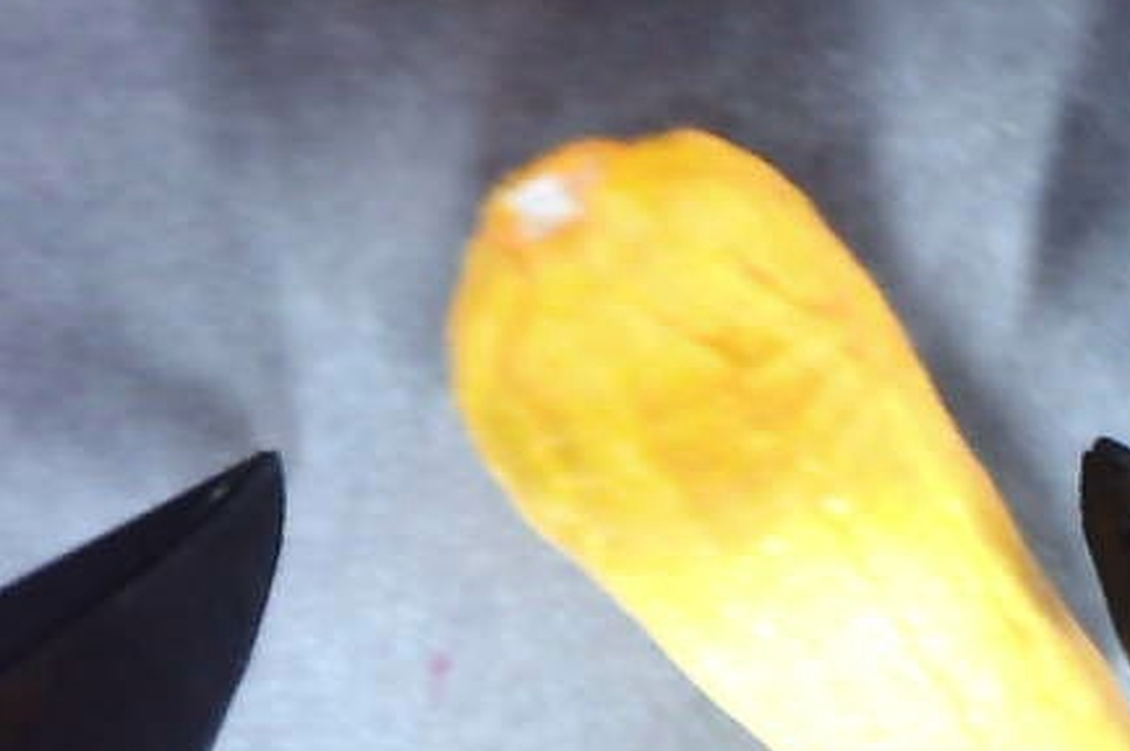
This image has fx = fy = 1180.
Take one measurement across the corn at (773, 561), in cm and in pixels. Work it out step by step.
Real span: about 3.6 cm
Opposite edges: (651, 636), (966, 445)
Span in the image = sqrt((966 - 651)^2 + (636 - 445)^2) = 368 px
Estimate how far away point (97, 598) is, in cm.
9.6
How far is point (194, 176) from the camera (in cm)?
12.8
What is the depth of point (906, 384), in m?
0.112
